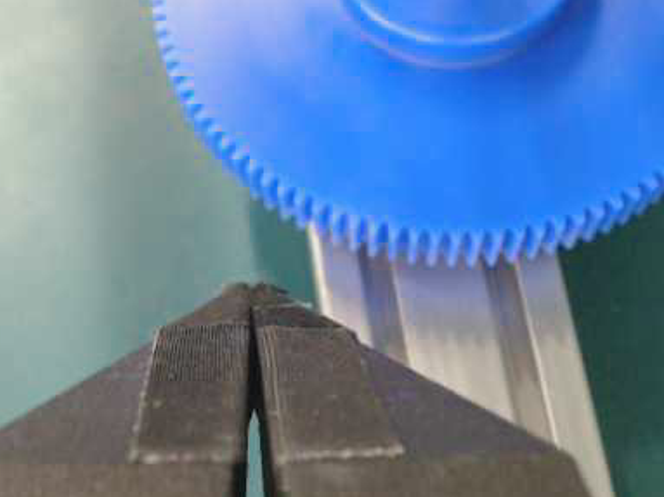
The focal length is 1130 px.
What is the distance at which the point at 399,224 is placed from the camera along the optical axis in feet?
0.802

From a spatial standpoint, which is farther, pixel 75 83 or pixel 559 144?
pixel 75 83

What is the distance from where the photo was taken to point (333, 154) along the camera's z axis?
0.821 feet

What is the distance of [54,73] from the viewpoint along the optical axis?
0.308 meters

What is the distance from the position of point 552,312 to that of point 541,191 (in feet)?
0.114

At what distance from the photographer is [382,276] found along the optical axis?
271 millimetres

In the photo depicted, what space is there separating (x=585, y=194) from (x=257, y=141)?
0.072m

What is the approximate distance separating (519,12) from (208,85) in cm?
7.0

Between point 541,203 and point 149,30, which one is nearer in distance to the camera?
point 541,203

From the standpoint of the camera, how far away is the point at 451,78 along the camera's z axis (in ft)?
0.840

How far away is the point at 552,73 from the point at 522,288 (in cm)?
5.0

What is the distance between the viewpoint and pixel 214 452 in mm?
100

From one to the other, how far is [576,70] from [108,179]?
122 mm

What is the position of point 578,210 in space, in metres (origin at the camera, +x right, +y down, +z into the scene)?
(0.052, -0.008, 0.245)

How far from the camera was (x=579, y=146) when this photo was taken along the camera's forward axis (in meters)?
0.250

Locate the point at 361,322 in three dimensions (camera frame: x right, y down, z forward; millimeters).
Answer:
(7, 17, 264)

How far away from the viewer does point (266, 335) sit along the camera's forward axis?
0.130m

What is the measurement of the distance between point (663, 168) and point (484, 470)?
168 millimetres

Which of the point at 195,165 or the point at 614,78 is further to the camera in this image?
the point at 195,165

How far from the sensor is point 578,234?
0.812 feet

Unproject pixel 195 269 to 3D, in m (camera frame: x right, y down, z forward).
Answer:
(-0.035, 0.005, 0.287)
